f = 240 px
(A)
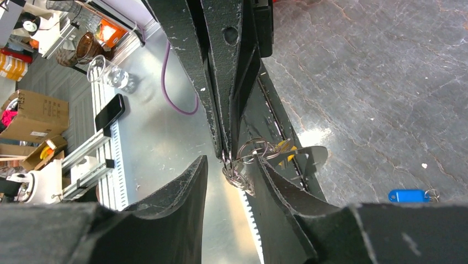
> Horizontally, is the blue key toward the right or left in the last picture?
right
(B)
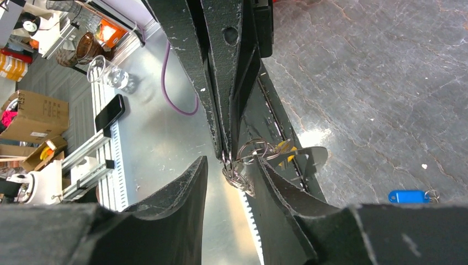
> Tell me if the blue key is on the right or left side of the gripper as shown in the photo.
right
